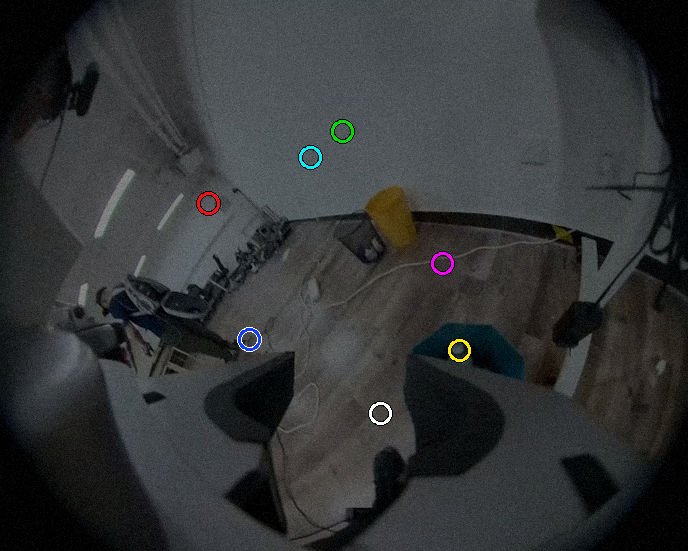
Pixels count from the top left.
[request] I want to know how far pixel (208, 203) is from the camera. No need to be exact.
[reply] Around 3821 mm
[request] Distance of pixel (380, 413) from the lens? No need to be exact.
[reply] Around 506 mm
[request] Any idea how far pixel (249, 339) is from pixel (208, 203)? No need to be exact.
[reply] Around 4868 mm
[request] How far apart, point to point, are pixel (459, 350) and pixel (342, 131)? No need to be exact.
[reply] Around 1080 mm
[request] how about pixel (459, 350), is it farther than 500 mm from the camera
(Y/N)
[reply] N
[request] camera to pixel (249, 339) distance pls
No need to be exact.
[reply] Around 1574 mm
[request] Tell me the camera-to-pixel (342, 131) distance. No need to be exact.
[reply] Around 715 mm
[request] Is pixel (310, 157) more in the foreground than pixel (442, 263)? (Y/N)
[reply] N
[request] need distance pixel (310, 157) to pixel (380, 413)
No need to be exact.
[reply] Around 1622 mm
